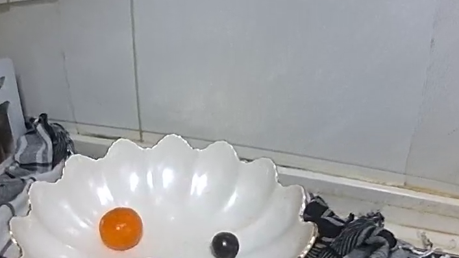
Look at the orange round fruit near x=119, y=225: is the small dark oval fruit near x=224, y=246 to its left or its right in the photo?
Answer: Right
Check this for me: is the orange round fruit near x=119, y=225 wider than 2cm?
Answer: Yes
